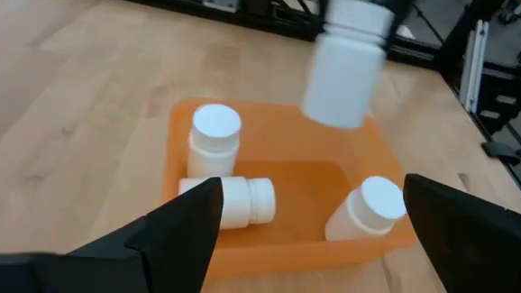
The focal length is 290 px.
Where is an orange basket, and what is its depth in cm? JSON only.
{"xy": [316, 159], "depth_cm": 31.4}
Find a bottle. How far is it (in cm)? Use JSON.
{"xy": [216, 123], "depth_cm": 21.4}
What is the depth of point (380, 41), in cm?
16.0
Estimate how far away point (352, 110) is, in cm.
17.3
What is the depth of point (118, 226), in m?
0.218
